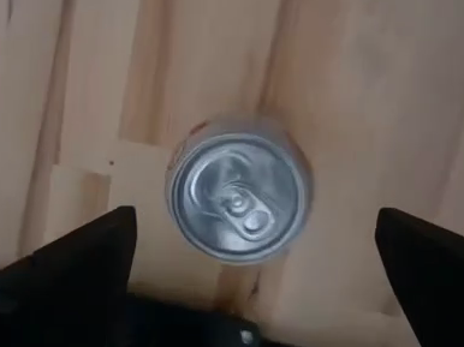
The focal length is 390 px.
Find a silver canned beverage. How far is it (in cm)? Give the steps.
Location: (235, 191)
Opposite edges: (200, 124), (277, 252)
Size in pixels = sqrt((277 - 200)^2 + (252 - 124)^2) = 149 px
Actual size ≈ 6.1 cm
Depth = focal length * actual size / size in pixels = 390 * 6.1 / 149 = 16.0 cm
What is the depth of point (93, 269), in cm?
7.8
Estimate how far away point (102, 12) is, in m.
0.267
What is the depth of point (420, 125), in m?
0.265
